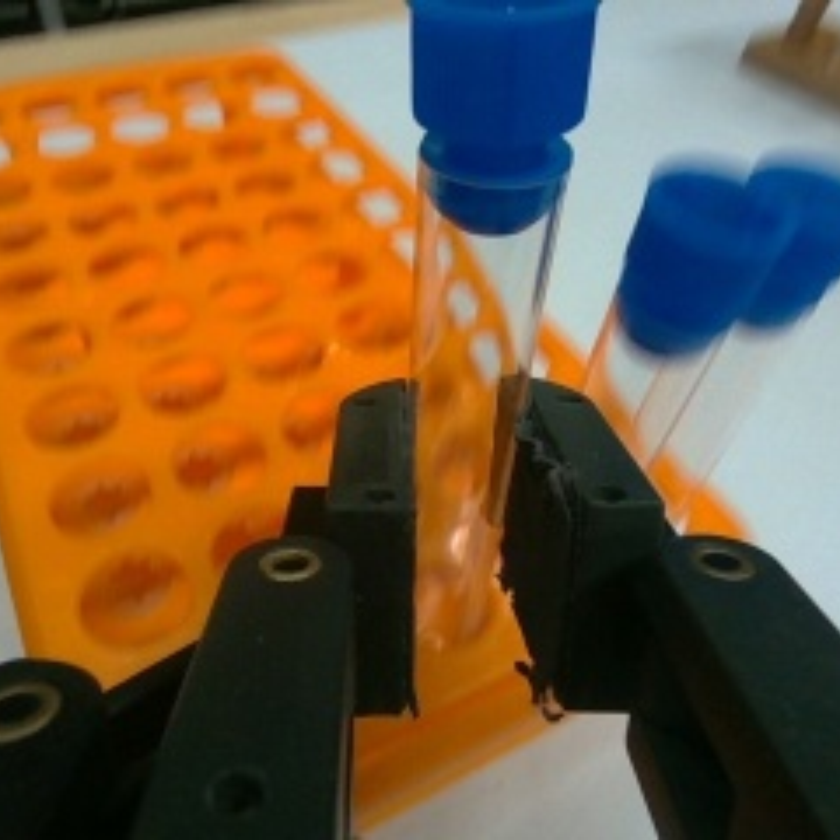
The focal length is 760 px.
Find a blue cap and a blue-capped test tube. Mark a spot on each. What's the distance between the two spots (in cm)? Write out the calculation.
Blue cap: at (834, 197), depth ≈ 9.5 cm
Blue-capped test tube: at (505, 50), depth ≈ 5.6 cm
Gap in the image plane ≈ 4.7 cm
Depth gap = 9.5 - 5.6 = 3.9 cm
Total distance = √(gap in the image plane² + depth gap²) = √(4.7² + 3.9²) = 6.1 cm
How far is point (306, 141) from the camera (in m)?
0.24
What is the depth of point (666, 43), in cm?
42.3
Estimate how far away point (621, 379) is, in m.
0.09
